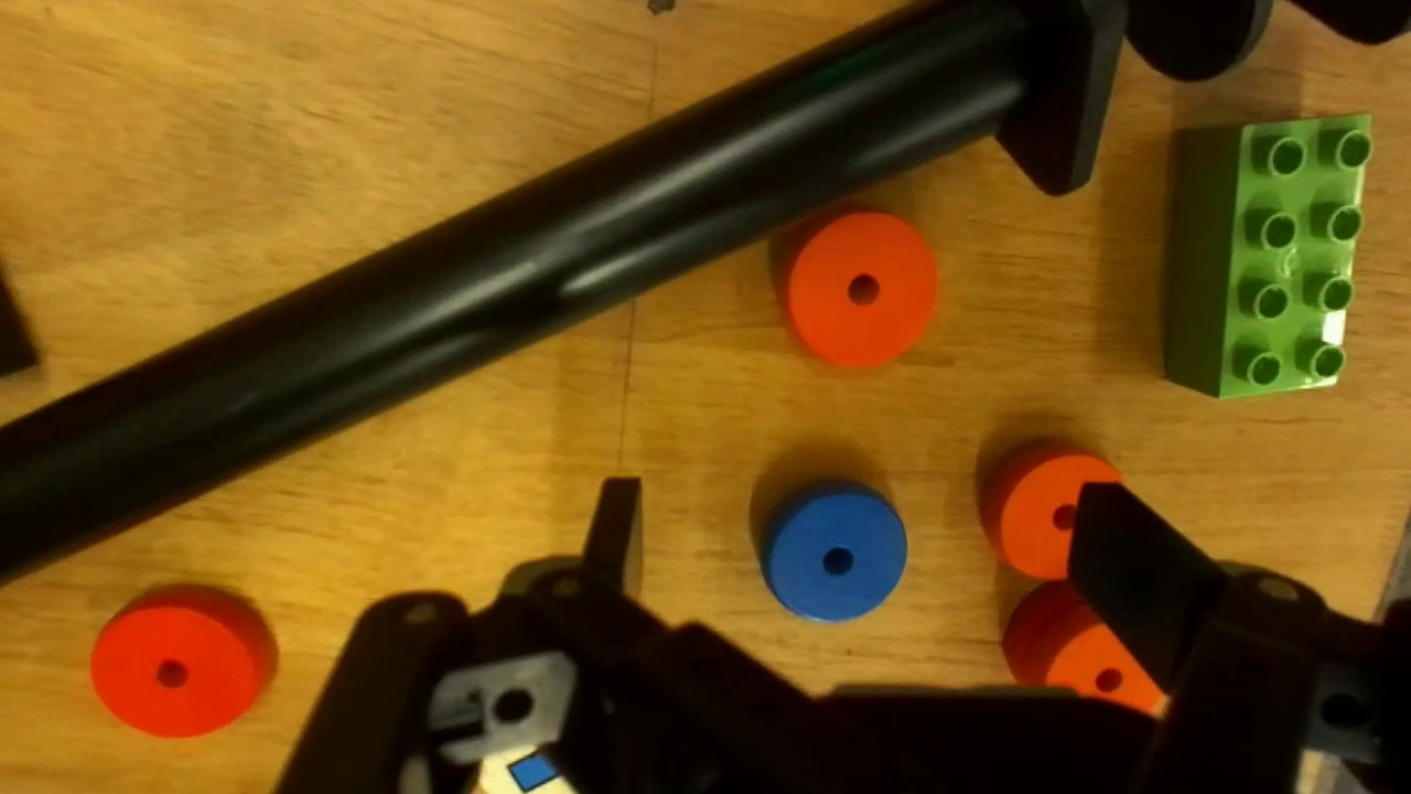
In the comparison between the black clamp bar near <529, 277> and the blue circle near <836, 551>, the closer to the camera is the black clamp bar.
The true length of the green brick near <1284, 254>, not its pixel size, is 6.0 cm.
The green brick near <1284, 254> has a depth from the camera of 18.3 cm.
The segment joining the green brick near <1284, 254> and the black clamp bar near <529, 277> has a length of 16.7 cm.
